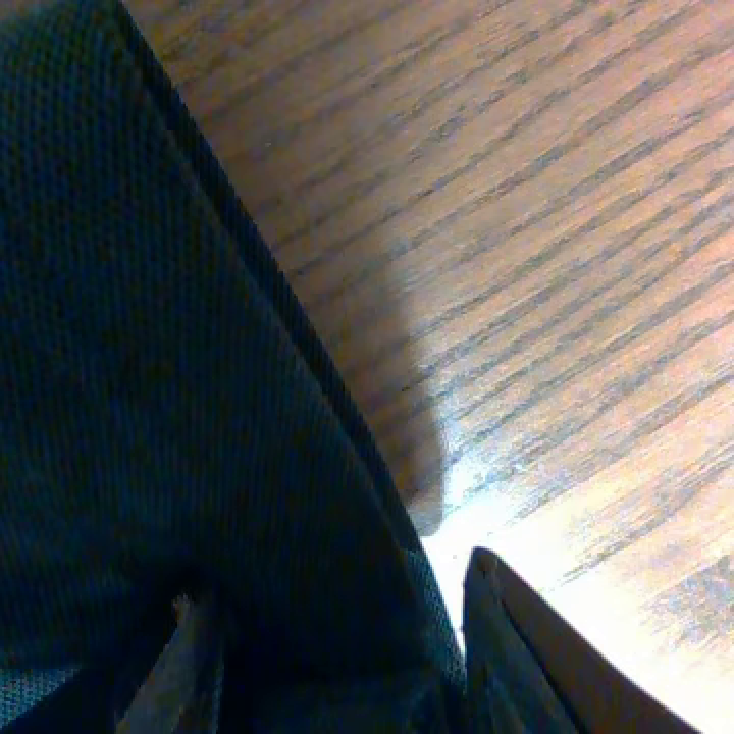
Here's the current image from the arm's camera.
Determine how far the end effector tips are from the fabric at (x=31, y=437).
The separation between the fingertips and the fabric at (x=31, y=437) measures 4.7 centimeters.
